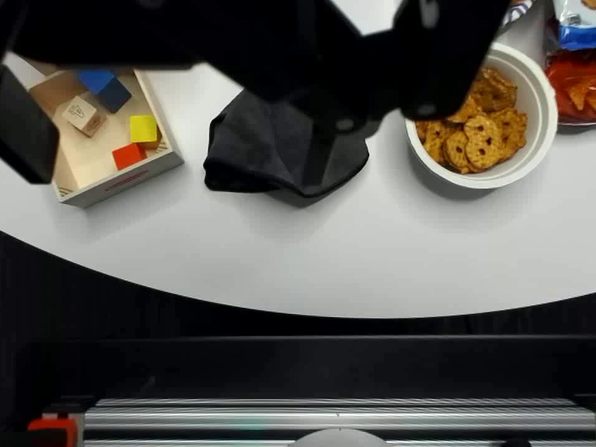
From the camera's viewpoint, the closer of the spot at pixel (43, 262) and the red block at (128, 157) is the red block at (128, 157).
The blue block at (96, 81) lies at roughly 46.9 cm from the camera.
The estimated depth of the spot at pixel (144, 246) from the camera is 52.2 cm.
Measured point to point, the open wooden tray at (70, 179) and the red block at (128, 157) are 7.7 cm apart.
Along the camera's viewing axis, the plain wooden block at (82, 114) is 49.6 cm out.
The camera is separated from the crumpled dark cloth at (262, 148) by 47.4 cm.
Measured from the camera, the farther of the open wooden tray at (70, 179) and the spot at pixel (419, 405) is the open wooden tray at (70, 179).
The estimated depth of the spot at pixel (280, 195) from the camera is 53.3 cm.
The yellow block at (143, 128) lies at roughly 48.3 cm from the camera.
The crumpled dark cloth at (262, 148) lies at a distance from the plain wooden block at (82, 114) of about 21.0 cm.
